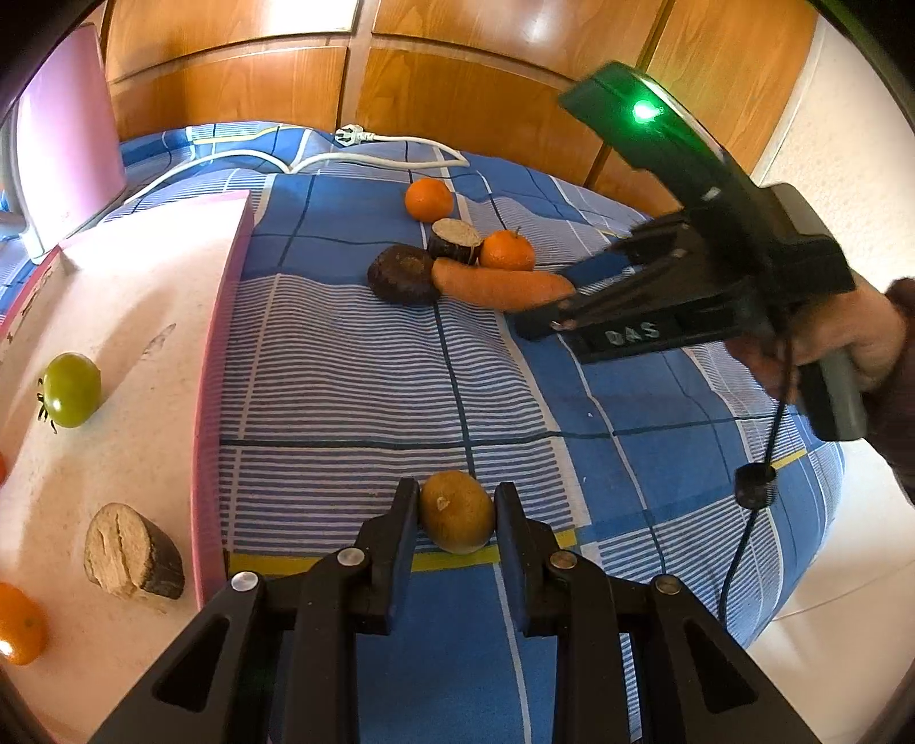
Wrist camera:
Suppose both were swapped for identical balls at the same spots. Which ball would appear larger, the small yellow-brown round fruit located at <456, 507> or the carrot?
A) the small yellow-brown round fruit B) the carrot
A
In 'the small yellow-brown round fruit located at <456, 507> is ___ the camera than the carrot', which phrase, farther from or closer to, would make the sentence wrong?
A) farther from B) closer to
A
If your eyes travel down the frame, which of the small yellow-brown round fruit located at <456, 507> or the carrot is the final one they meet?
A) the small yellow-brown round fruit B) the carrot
A
